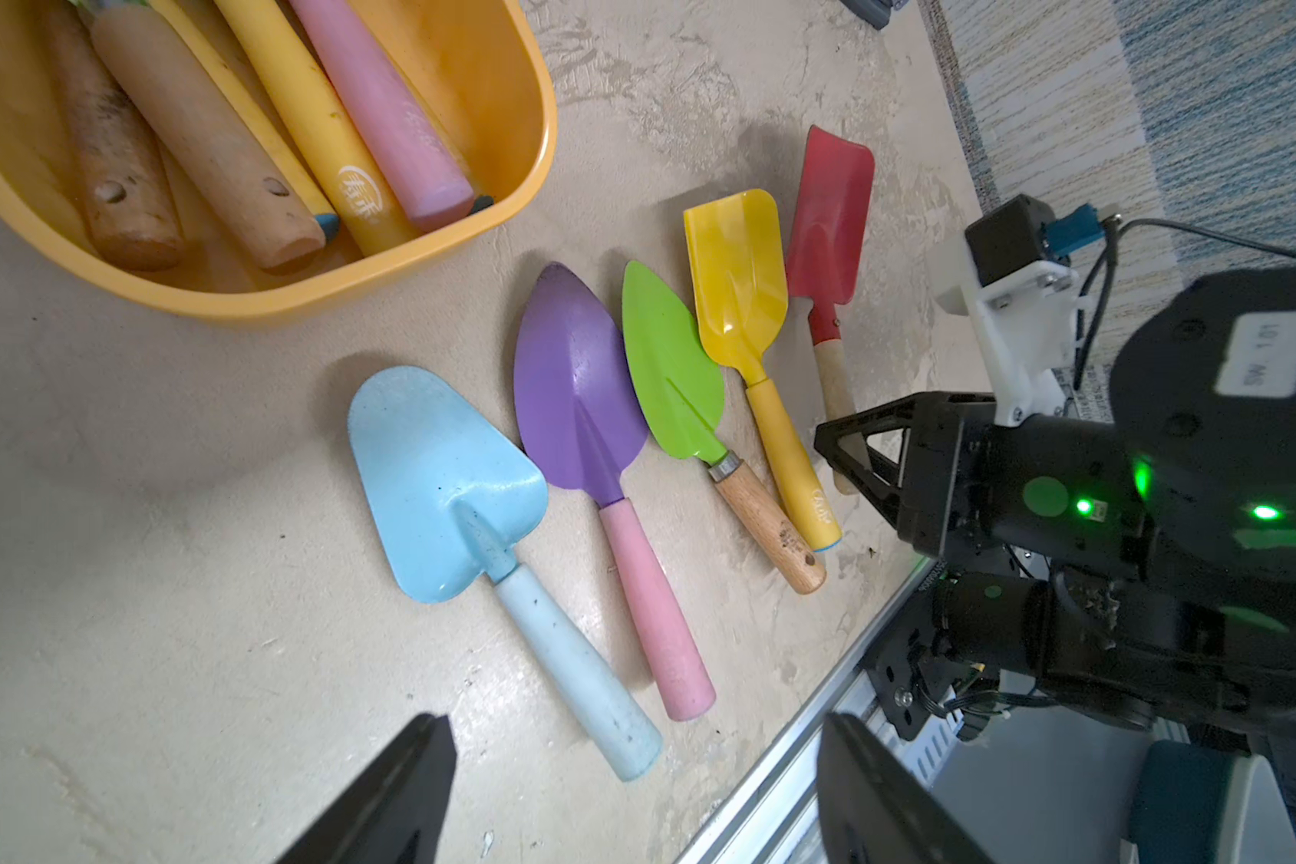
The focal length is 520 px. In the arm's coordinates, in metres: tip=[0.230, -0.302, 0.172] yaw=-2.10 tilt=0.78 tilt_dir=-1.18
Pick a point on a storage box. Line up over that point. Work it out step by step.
Storage box: at (540, 151)
Where the gripper would land: (459, 611)
Gap right in the picture ~ 0.009 m
Gap up in the picture ~ 0.164 m
Picture right, in the arm's axes = (cos(yaw), sin(yaw)) = (cos(-2.10), sin(-2.10)) = (-0.505, -0.863)
Picture up, in the arm's axes = (-sin(yaw), cos(yaw)) = (0.863, -0.505)
Move = gap right * picture right + gap up * picture up = 0.009 * (-0.505, -0.863) + 0.164 * (0.863, -0.505) = (0.137, -0.091) m
Target = tip + move = (0.230, -0.302) + (0.137, -0.091) = (0.367, -0.393) m
Length of the move = sqrt(0.137**2 + (-0.091)**2) = 0.164 m
Already lined up (within 0.02 m)? 0.164 >= 0.02, so no
